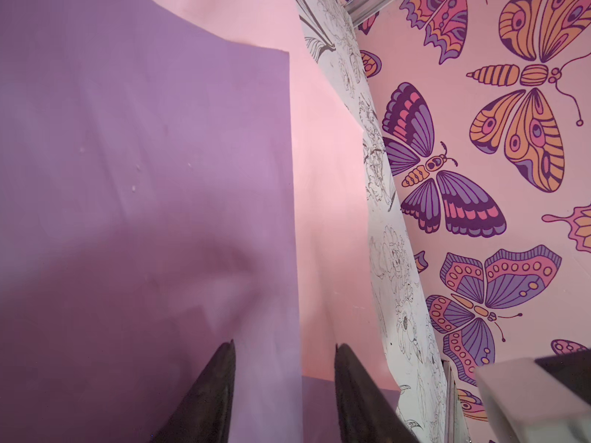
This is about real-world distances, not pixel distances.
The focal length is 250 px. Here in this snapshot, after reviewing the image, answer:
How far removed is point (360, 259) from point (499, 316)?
0.415 meters

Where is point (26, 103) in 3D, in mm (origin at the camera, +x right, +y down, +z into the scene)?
(-79, -32, 68)

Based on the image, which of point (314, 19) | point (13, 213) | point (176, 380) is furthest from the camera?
point (314, 19)

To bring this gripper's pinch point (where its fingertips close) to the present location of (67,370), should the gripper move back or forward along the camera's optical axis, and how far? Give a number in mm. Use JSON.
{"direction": "back", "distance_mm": 26}

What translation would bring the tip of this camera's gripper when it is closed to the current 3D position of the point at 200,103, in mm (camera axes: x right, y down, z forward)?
(-40, -101, 19)

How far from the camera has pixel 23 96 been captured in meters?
0.068

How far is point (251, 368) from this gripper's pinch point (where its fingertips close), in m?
0.039

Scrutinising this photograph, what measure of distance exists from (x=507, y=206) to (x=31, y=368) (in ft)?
1.998

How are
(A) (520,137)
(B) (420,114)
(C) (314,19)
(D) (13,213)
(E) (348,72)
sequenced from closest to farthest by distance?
(D) (13,213) → (C) (314,19) → (E) (348,72) → (A) (520,137) → (B) (420,114)

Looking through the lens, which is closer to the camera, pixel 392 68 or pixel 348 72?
pixel 348 72

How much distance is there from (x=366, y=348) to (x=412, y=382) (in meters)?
0.153

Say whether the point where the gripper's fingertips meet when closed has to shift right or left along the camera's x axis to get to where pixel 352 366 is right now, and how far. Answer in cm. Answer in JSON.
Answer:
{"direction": "right", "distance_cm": 2.3}

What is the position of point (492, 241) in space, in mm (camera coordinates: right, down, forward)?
(370, 35, 487)

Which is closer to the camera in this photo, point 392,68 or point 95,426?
point 95,426

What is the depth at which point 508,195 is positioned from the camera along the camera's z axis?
0.464 metres

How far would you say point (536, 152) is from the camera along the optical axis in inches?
17.21

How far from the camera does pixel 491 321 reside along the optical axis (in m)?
0.509

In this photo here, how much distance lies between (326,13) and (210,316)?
42.5 centimetres

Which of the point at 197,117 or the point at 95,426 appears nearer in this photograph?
the point at 95,426

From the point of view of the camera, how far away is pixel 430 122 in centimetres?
50.6

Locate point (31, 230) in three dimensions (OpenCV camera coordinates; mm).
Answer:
(-74, 2, 66)

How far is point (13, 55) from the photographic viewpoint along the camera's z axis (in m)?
0.068

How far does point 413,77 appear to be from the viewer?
508 mm

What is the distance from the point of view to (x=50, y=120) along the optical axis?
72mm

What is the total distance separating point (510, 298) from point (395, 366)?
344 mm

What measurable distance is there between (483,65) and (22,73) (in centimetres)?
60.4

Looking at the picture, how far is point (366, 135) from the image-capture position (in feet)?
1.344
